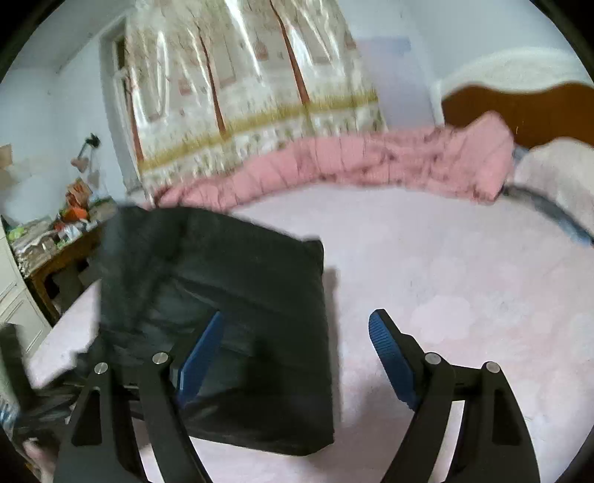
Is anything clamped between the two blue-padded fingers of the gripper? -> No, the fingers are open with nothing clamped between them.
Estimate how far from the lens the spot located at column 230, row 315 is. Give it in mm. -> It's 158 mm away.
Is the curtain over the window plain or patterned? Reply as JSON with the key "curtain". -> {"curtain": "patterned"}
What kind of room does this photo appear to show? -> A bedroom
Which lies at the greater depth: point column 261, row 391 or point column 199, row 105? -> It would be point column 199, row 105.
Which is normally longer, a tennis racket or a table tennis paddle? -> A tennis racket is normally longer than a table tennis paddle.
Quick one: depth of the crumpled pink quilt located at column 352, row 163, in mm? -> Approximately 819 mm.
